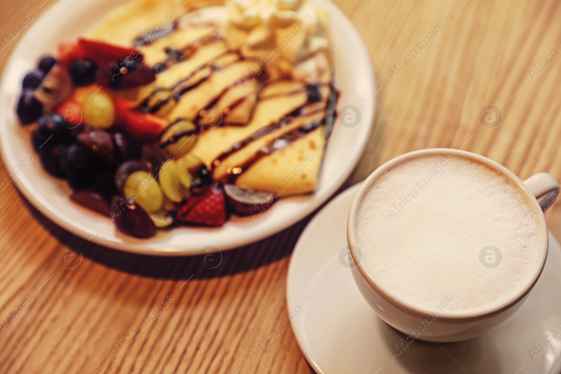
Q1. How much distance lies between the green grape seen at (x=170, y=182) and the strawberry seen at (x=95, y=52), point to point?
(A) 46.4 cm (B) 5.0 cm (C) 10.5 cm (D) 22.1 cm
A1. C

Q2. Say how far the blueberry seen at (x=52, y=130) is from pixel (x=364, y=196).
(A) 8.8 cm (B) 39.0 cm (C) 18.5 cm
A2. C

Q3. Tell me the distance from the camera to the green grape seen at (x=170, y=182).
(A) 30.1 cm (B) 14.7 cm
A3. A

